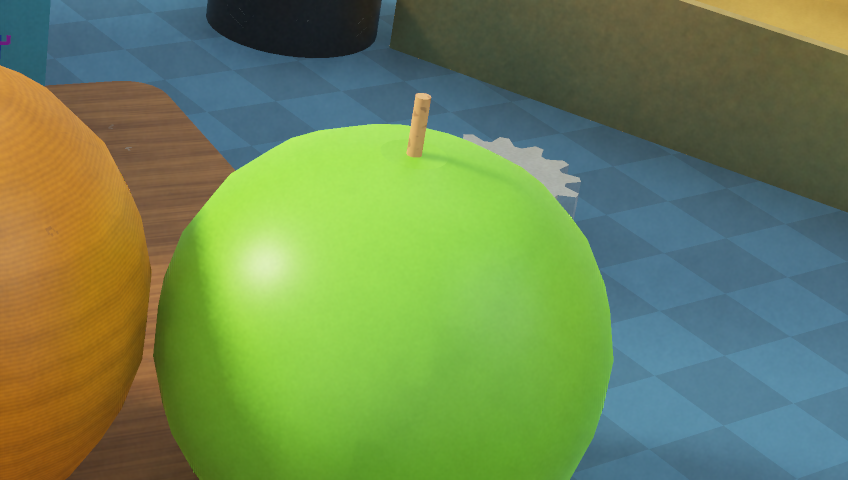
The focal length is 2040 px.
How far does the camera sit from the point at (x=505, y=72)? Roughly 544 millimeters.
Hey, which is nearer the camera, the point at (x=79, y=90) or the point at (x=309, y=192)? The point at (x=309, y=192).
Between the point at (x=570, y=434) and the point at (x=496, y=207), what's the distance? Roughly 38 millimeters.
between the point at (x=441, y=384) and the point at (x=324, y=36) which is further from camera The point at (x=324, y=36).
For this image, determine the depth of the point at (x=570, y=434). Roughly 324 millimeters.
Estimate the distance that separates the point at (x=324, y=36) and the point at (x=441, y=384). Roughly 251 millimeters.
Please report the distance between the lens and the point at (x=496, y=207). Roughly 320 millimeters.
